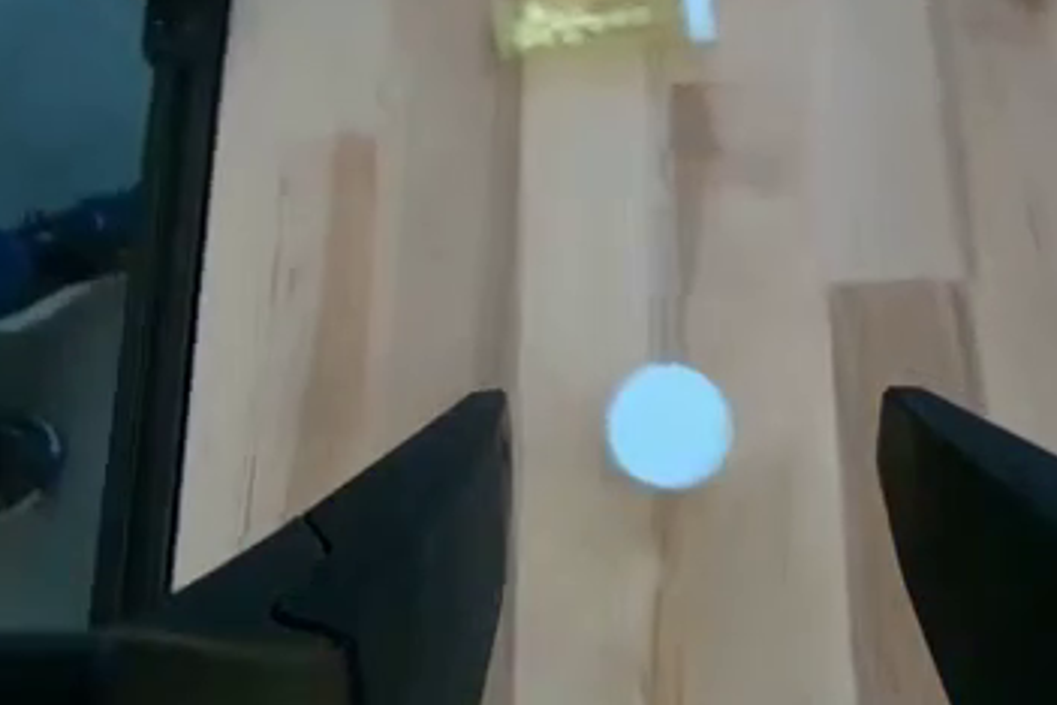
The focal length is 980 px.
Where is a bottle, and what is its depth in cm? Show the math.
Location: (670, 426)
Edges: (670, 363), (670, 489)
Size in the image = 489 − 363 = 126 px
Physical size ≈ 2.7 cm
Depth = focal length × physical size / size in the image = 980 × 2.7 / 126 = 21.0 cm
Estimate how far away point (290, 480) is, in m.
0.271
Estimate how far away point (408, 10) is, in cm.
30.8
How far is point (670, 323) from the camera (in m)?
0.278
